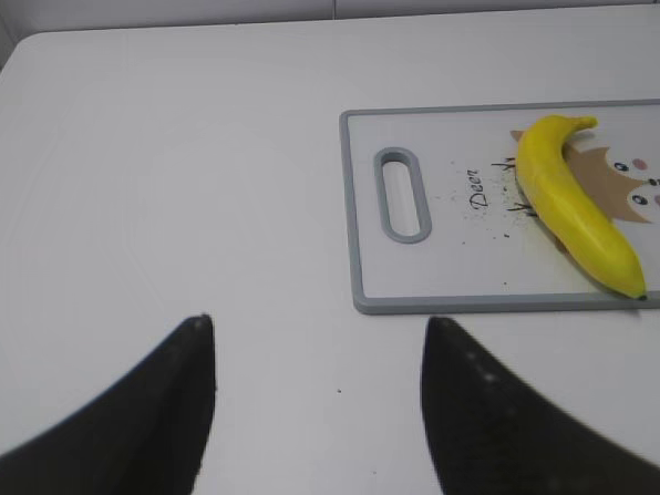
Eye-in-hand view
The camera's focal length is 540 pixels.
Suppose the left side of the image were blacked out. Would the cutting board at x=446, y=237 be hidden? -> No.
As the camera sees it, are both 'the gripper isn't right of the banana' and 'the banana isn't left of the gripper' true? -> Yes.
